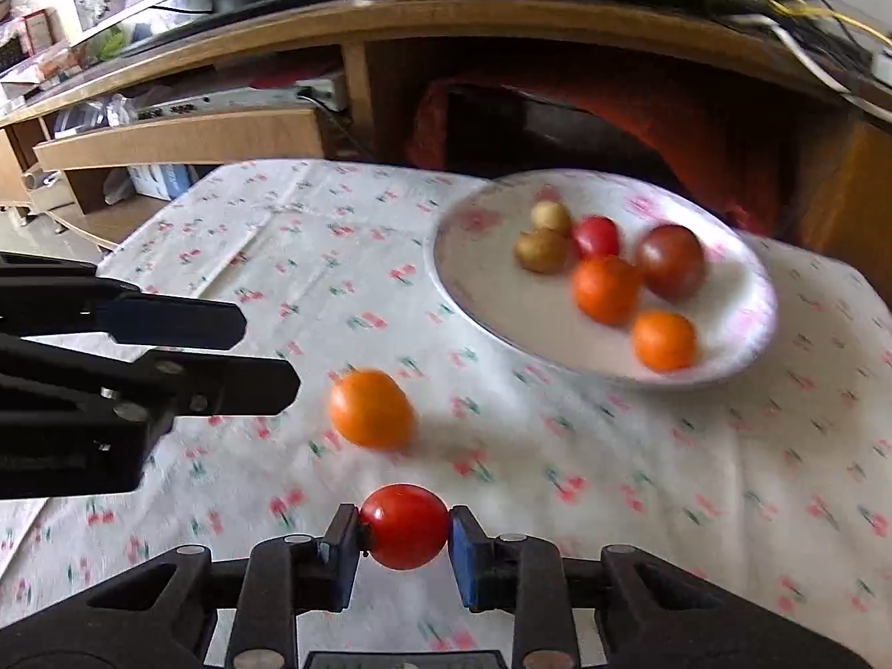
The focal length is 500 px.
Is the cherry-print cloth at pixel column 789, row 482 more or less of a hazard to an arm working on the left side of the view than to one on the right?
less
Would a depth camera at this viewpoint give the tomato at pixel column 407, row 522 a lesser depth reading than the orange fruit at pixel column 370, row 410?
yes
